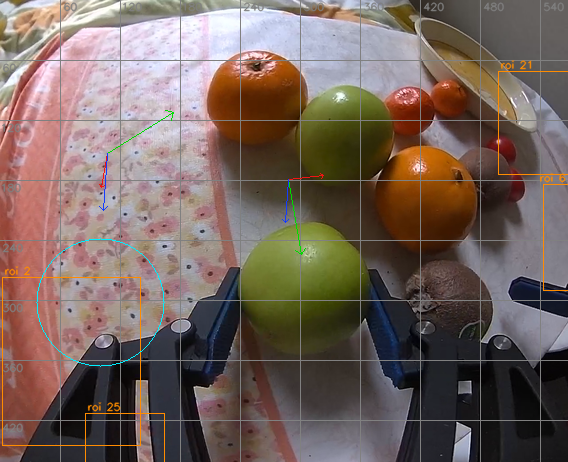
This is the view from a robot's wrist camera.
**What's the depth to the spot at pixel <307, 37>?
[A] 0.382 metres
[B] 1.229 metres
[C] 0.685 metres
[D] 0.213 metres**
D

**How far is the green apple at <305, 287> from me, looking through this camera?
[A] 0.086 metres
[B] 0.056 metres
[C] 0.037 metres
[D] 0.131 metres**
A

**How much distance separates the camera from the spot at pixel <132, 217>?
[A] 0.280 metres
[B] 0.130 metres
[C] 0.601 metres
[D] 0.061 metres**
B

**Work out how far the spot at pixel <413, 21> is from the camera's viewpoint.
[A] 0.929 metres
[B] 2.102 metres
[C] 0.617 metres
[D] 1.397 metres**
C

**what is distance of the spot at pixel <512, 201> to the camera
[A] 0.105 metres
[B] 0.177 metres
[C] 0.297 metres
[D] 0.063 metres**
B

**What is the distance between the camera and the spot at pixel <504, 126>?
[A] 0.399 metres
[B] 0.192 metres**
B

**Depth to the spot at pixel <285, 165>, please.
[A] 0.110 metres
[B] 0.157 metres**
B

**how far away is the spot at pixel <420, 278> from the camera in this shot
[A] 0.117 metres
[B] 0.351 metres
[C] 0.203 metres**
A

